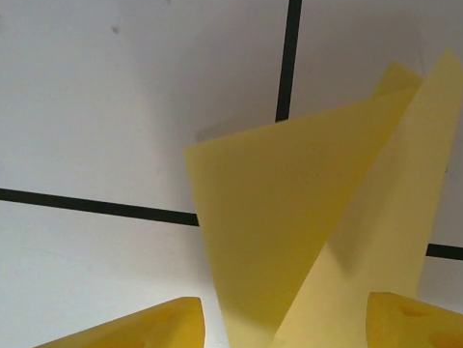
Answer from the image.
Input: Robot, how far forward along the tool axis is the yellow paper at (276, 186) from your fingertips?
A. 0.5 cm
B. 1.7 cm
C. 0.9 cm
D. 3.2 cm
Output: D.
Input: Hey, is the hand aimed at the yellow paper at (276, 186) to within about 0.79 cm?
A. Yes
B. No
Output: B.
